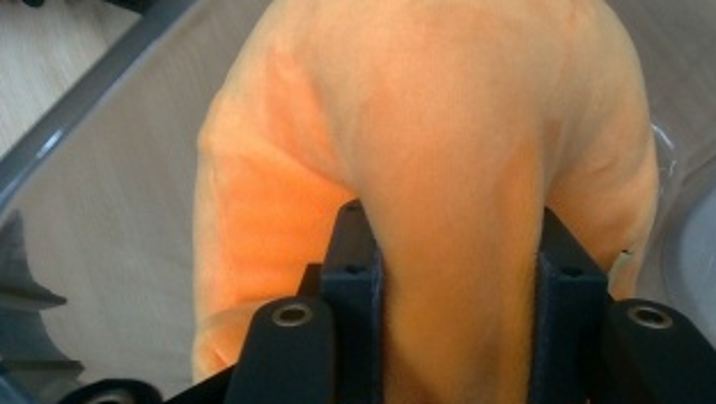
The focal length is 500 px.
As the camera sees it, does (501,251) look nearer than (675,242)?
Yes

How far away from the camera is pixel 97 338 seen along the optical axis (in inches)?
9.07

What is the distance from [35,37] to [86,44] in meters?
0.033

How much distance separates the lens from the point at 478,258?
8.1 cm

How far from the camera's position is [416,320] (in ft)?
0.267

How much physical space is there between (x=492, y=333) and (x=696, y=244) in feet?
0.597

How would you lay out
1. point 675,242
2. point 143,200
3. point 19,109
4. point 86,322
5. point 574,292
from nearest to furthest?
point 574,292
point 675,242
point 86,322
point 143,200
point 19,109

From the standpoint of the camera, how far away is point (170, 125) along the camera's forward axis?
0.881ft

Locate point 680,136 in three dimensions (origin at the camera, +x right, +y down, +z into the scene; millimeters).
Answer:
(155, -32, 230)

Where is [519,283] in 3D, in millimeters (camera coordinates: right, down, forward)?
(27, 14, 81)

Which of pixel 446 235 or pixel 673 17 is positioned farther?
pixel 673 17

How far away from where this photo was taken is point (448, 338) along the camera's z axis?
0.080 meters

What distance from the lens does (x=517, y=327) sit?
3.16 inches

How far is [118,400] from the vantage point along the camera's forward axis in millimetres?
61

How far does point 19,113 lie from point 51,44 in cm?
4.6

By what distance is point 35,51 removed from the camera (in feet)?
0.986

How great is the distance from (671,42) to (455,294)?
245 mm

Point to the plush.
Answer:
(446,182)
